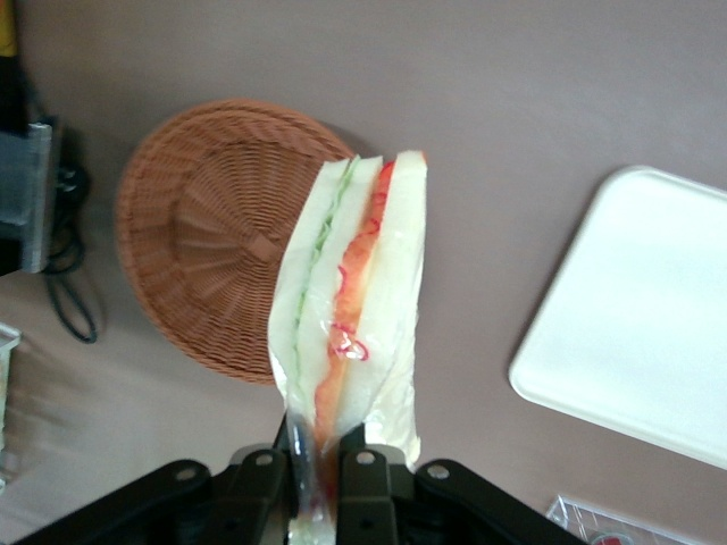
1. Give me the depth of the basket at 205,234. (Unit: mm) No need to be exact.
Around 483mm.
2. From the camera's point of view, is the sandwich at 353,294 more than 60mm away? (yes/no)
Yes.
3. the depth at pixel 663,101 (mm)? No need to be exact.
Around 381mm.
4. What depth would a depth sensor at the camera report for pixel 527,321 (mm)? No need to be exact.
Around 473mm.
5. Are the camera and the tray at 636,329 separated by more than 200mm? (yes/no)
Yes.
6. What's the straight distance from the tray at 636,329 over to the sandwich at 353,294 (mm)? No need to be exact.
Around 422mm.
7. Of pixel 176,479 and pixel 553,476, which sits deeper in the scene?
Pixel 553,476.
8. Pixel 536,379 is how far from the camera (mm)? No need to be exact.
Around 491mm.
